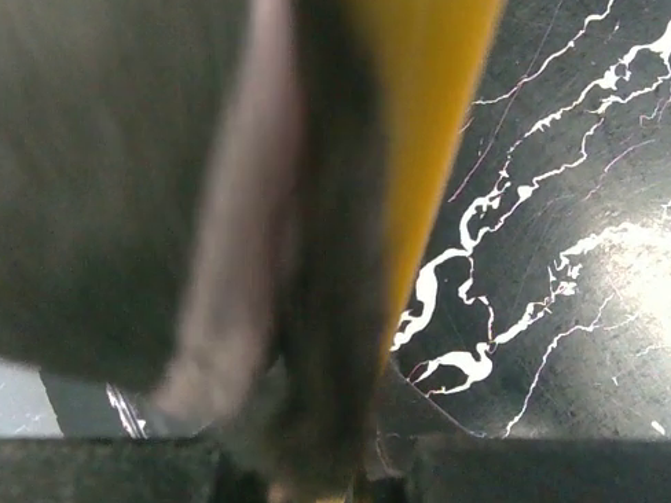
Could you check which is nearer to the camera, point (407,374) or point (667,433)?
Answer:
point (667,433)
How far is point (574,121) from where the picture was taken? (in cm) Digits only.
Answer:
29.9
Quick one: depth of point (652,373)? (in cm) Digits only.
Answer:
26.2
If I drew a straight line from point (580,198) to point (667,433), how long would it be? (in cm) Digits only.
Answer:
11.4
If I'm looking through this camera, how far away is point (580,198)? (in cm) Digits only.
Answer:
29.1
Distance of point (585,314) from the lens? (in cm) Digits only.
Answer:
28.0
